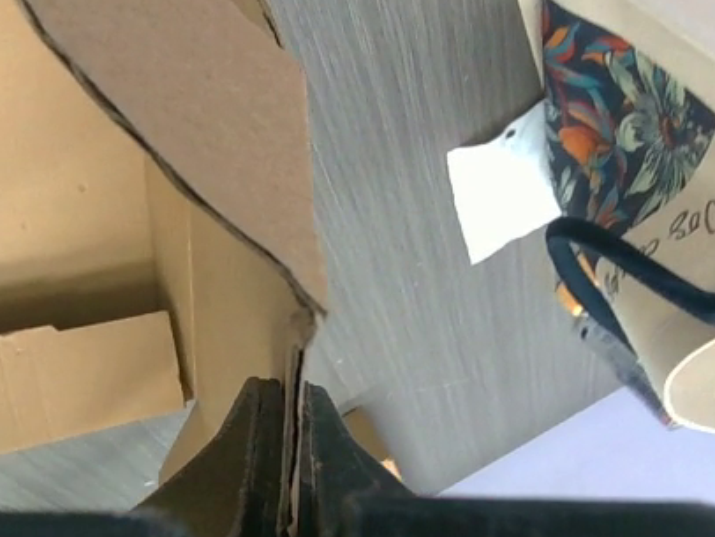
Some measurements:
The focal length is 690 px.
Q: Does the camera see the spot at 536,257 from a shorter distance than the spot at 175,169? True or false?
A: false
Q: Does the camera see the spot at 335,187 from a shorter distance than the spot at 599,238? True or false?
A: false
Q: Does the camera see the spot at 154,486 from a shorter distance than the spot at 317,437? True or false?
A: false
